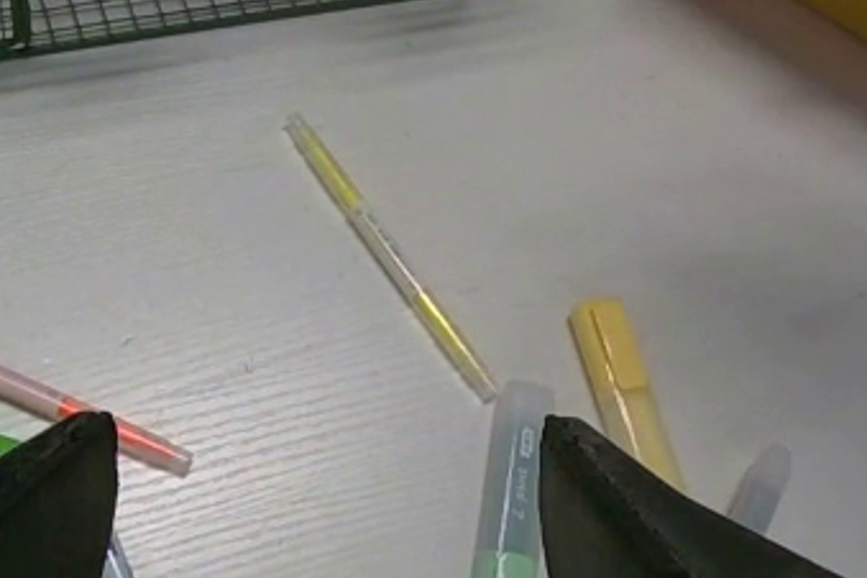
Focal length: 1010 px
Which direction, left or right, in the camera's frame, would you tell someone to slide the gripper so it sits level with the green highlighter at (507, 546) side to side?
right

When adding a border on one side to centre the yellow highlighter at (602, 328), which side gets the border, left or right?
right

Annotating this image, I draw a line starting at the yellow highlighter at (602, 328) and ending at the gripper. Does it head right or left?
left

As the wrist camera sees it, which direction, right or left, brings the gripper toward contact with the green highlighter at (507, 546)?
right

